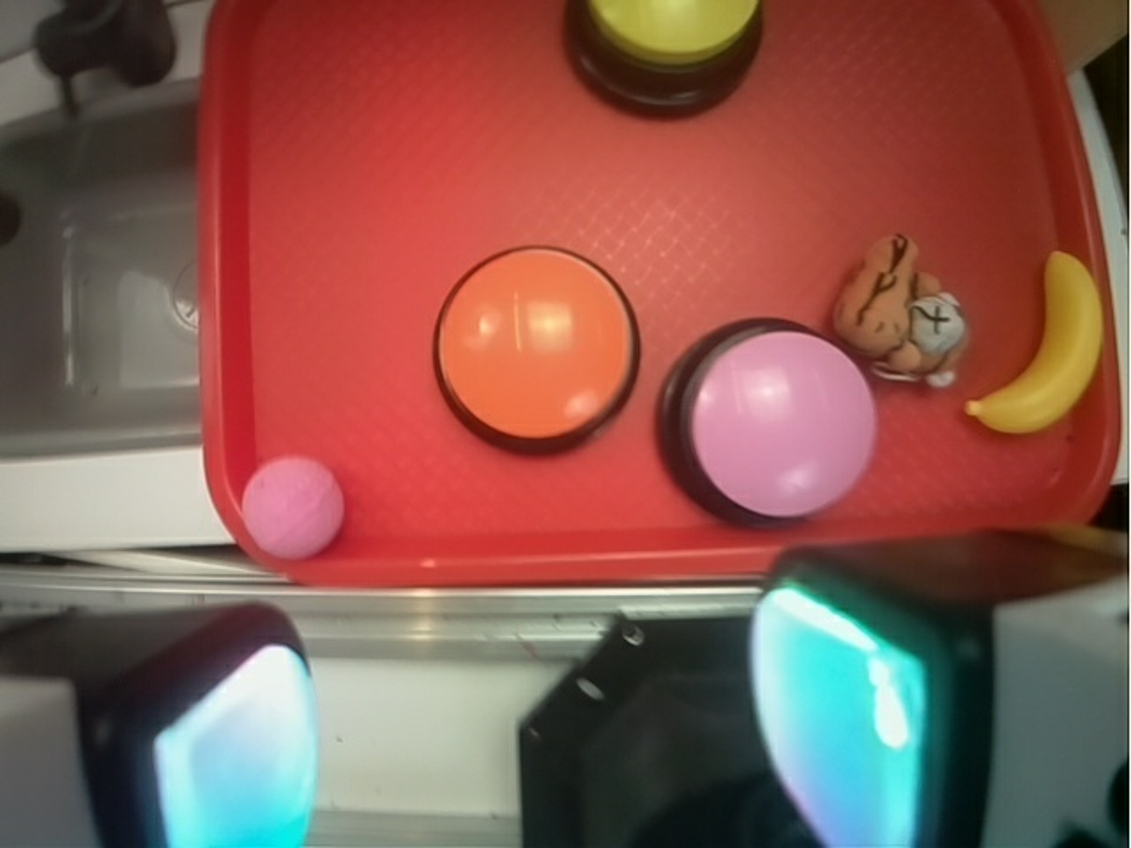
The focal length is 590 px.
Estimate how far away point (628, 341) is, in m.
0.229
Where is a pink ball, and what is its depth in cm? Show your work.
Position in the image: (294, 509)
Endpoints: (293, 456), (293, 559)
Size in the image = 559 - 456 = 103 px
Real size ≈ 4.3 cm
Distance from the camera = focal length × real size / size in the image = 590 × 4.3 / 103 = 24.6 cm
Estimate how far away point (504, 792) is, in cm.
25.7
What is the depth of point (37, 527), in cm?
27.4
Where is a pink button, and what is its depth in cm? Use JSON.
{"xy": [781, 421], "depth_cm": 22.4}
